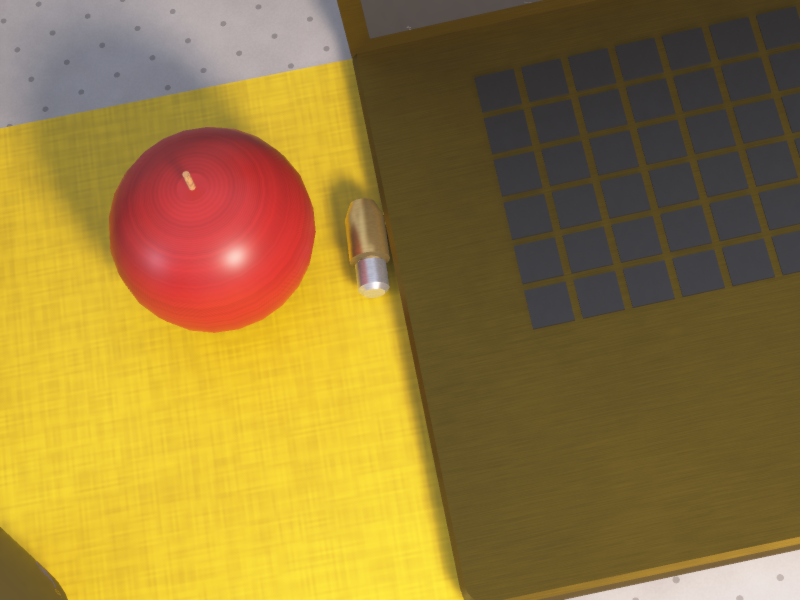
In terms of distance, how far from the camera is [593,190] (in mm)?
729

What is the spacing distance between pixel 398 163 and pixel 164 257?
0.111 metres

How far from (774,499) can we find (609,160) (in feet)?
0.484

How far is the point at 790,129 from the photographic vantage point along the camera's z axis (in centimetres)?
73.1

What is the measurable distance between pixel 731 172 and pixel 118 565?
27.5 cm

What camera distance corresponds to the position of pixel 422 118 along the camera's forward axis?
2.465ft

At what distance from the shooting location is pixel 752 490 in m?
0.676

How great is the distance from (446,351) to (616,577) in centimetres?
10.6

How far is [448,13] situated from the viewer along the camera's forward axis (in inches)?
29.67

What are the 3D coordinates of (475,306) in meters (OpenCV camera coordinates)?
(0.029, 0.002, 0.717)

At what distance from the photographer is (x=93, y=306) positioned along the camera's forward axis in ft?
2.456

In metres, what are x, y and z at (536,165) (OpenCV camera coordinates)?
(0.053, -0.052, 0.736)

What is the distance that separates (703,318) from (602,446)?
0.062 metres

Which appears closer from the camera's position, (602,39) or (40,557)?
(40,557)

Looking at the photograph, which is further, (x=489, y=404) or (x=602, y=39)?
(x=602, y=39)

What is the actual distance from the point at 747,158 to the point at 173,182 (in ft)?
0.720

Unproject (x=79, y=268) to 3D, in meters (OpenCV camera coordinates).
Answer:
(-0.128, -0.013, 0.756)

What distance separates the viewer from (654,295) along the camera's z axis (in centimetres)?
70.9

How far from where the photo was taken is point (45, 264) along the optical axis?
0.759 meters

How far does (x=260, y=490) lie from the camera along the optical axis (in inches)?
27.97
